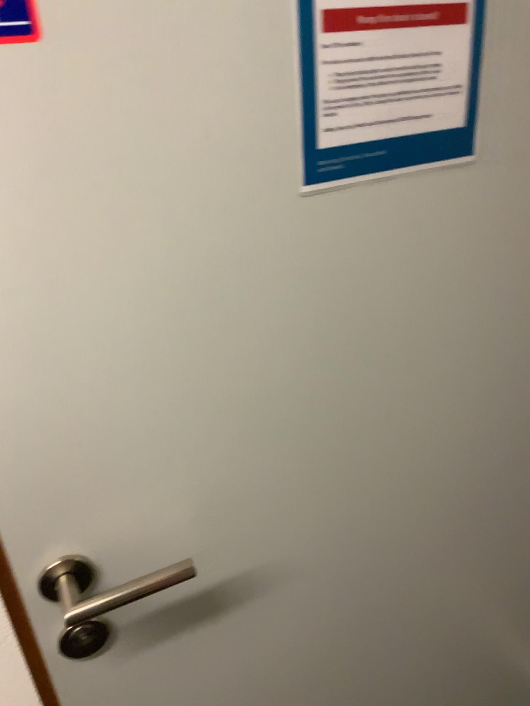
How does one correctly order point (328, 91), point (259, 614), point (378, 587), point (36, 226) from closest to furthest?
point (36, 226), point (328, 91), point (259, 614), point (378, 587)

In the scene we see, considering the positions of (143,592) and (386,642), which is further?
(386,642)

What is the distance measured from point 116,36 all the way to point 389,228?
0.31 metres

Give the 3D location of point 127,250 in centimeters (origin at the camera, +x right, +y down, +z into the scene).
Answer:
(-11, -8, 49)

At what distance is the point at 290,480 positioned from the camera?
0.67 metres

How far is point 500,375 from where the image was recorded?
77 cm

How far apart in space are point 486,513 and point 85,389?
0.65m

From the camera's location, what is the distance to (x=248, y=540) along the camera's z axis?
676mm

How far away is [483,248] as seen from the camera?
2.19ft

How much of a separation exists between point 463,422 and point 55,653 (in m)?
0.55

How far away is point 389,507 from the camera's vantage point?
0.77 metres

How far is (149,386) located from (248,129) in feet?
0.80

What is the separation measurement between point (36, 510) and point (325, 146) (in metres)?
0.43

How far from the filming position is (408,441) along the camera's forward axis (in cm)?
74

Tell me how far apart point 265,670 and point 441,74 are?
2.46 ft

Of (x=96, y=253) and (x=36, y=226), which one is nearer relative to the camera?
(x=36, y=226)

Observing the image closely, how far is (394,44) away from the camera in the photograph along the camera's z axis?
0.52 meters

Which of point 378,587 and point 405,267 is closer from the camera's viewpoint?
point 405,267

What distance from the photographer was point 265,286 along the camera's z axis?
565 millimetres

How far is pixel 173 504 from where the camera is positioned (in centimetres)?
61

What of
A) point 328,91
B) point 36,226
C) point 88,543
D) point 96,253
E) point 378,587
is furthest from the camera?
point 378,587

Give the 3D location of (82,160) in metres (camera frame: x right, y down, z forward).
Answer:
(-0.14, -0.14, 0.45)

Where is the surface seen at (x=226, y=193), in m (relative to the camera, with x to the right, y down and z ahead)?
(-0.03, -0.13, 0.51)
